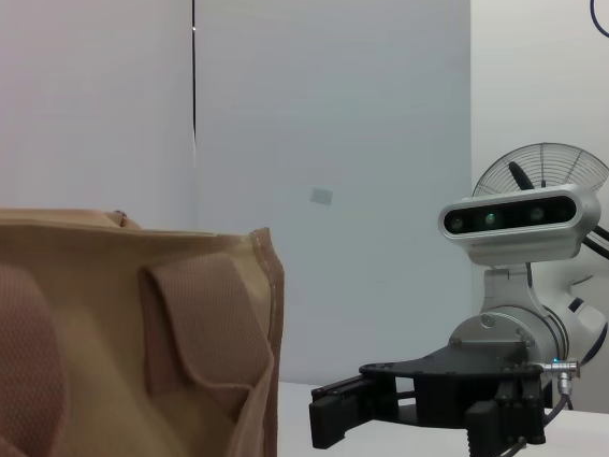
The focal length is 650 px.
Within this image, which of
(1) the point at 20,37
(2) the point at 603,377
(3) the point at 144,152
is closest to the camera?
(1) the point at 20,37

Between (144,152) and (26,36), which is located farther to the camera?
(144,152)

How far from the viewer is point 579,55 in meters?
2.104

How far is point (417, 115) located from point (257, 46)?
26.6cm

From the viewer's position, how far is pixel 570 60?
211.1cm

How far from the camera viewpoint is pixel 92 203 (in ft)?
2.639

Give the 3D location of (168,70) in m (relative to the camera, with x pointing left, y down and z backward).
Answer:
(0.199, -0.231, -0.954)

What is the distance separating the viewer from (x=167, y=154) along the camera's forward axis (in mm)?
957

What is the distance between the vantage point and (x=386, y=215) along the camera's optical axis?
0.935 m

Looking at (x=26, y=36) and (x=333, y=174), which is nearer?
(x=26, y=36)

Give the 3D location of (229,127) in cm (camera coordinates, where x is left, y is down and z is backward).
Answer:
(11.5, -15.5, -99.9)

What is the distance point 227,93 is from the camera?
1001mm

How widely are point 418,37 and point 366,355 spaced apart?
457 millimetres

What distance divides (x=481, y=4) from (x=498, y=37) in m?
0.122

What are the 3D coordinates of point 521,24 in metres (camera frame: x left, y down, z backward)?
(-0.703, -0.663, -2.140)

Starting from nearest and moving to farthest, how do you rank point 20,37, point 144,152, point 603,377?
point 20,37 → point 144,152 → point 603,377

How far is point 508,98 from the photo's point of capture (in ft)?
7.106

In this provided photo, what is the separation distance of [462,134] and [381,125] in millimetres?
113

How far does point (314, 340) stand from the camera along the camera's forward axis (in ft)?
3.152

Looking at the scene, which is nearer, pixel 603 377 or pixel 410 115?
pixel 410 115

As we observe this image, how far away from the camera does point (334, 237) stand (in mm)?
955

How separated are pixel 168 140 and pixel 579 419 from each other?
0.660 m

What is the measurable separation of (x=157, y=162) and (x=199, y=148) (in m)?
0.097
